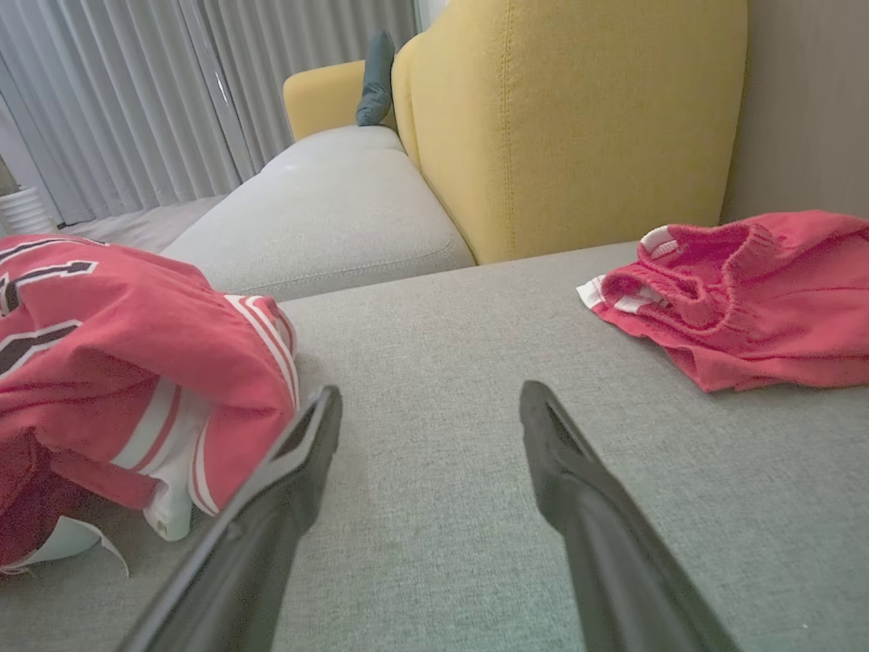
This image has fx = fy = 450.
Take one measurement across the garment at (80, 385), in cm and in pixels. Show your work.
Real size ≈ 14.3 cm
Opposite edges: (57, 234), (106, 548)
Apparent size = √((106 − 57)² + (548 − 234)²) = 318 px
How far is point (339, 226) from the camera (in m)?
0.697
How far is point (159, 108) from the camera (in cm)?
321.7
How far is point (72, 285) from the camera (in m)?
0.166
